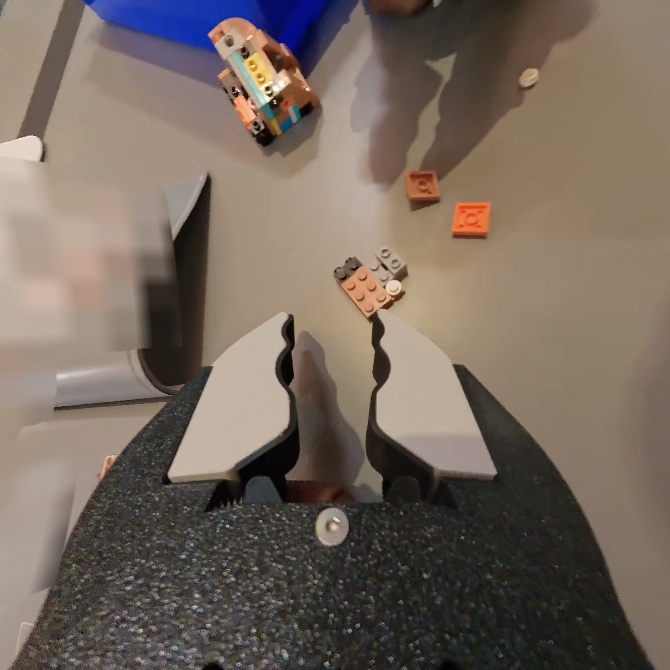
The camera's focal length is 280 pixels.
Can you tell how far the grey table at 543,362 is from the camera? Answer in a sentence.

The camera is separated from the grey table at 543,362 by 12.4 cm.

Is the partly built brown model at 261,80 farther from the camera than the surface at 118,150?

no

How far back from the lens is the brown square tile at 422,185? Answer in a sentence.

By my estimate, the brown square tile at 422,185 is 15.3 cm from the camera.

